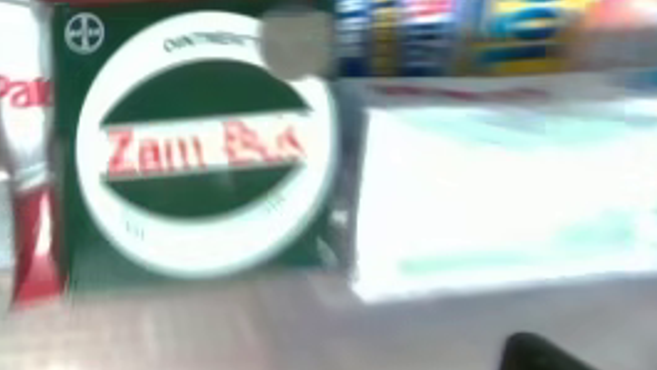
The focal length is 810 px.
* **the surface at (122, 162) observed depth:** 0.164 metres
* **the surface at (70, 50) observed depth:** 0.155 metres
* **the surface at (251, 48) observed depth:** 0.169 metres
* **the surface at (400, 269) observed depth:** 0.211 metres
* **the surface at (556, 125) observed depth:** 0.211 metres
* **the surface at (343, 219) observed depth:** 0.208 metres
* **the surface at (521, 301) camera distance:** 0.299 metres
